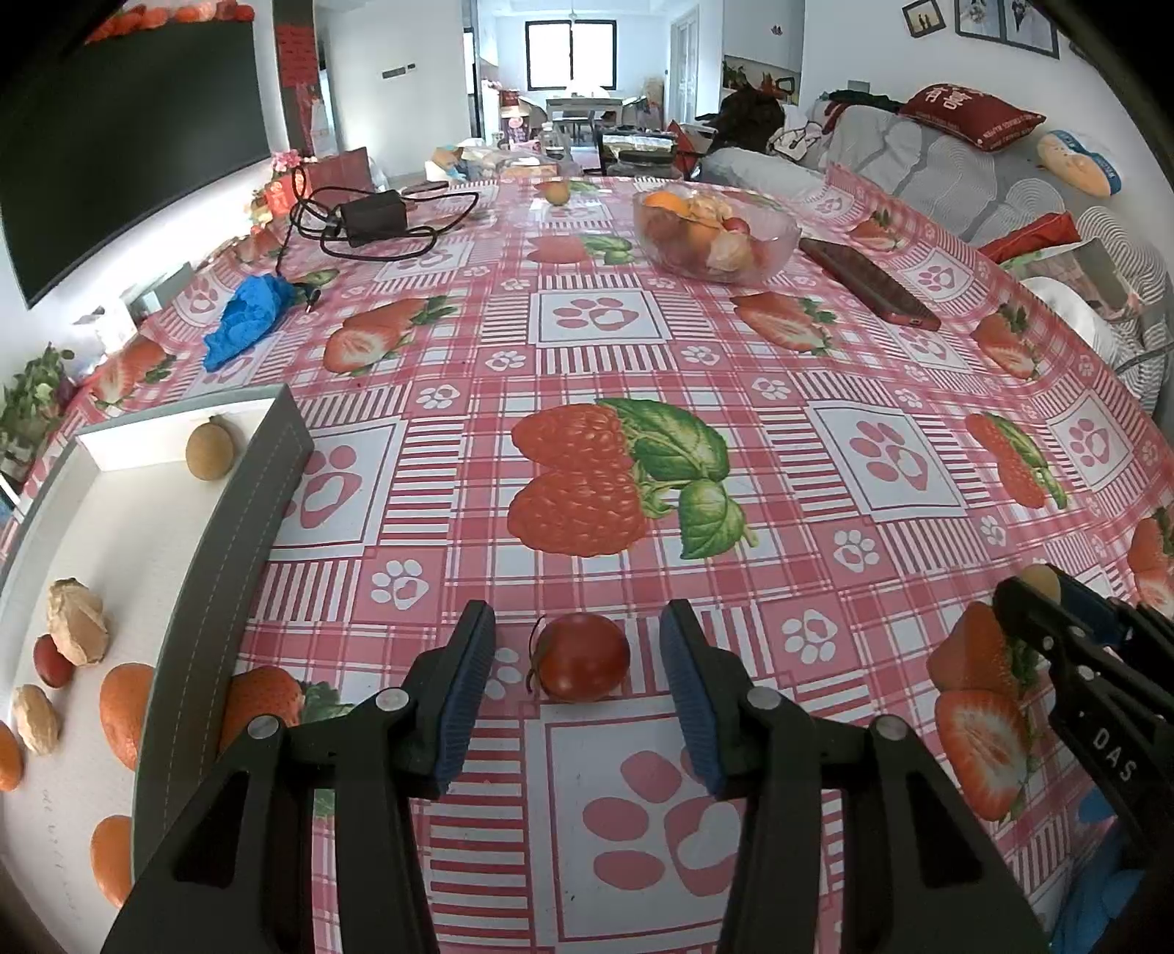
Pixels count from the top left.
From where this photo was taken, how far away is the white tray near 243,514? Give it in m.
0.12 m.
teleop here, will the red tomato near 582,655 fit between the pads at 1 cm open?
No.
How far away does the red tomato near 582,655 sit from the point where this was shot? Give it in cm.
10 cm.
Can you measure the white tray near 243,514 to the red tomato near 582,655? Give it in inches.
5 in.
